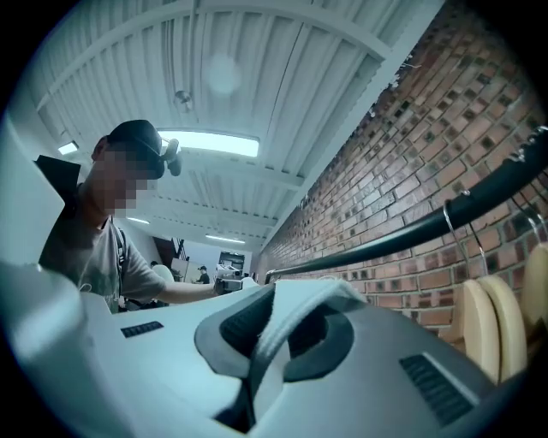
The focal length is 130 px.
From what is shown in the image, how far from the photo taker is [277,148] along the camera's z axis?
1442mm

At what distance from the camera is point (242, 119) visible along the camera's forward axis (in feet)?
3.687

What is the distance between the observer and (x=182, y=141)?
0.935 metres

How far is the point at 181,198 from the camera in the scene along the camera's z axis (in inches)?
99.58

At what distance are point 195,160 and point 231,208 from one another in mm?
1385

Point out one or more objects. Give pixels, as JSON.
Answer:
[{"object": "rail", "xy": [410, 235]}]

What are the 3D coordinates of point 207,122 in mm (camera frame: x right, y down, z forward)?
(-769, -1103, 1129)

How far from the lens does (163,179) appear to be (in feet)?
6.387

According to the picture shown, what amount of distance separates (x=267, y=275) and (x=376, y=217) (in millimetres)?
639

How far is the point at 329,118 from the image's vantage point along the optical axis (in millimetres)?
1046

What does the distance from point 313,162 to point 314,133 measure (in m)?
0.407

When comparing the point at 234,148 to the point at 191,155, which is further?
the point at 191,155

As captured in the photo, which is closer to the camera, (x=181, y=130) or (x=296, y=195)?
(x=181, y=130)

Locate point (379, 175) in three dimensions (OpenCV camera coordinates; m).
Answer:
(0.523, -0.234, 0.536)

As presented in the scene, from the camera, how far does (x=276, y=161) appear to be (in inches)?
63.60

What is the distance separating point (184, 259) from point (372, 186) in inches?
296.05

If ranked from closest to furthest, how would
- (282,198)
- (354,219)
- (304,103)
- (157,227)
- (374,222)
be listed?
1. (374,222)
2. (354,219)
3. (304,103)
4. (282,198)
5. (157,227)

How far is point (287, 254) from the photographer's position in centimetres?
171.8
